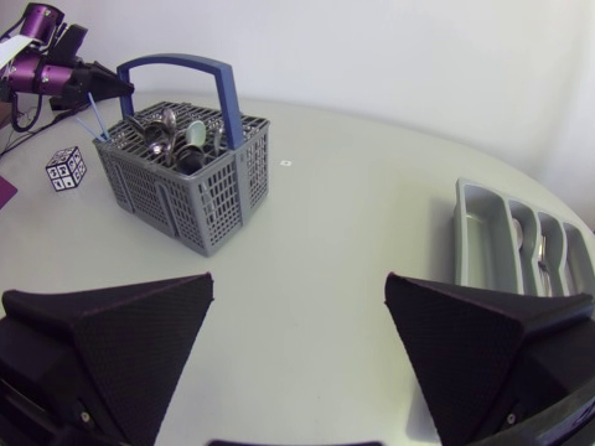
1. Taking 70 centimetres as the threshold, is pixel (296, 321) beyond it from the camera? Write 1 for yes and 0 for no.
0
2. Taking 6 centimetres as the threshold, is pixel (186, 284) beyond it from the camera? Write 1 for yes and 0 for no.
1
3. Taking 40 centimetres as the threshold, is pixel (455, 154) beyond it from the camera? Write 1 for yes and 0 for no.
1
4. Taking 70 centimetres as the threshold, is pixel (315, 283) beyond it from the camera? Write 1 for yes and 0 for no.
0
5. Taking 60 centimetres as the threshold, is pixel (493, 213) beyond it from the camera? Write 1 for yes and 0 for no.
0
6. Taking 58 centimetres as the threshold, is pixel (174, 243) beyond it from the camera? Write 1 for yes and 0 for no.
0
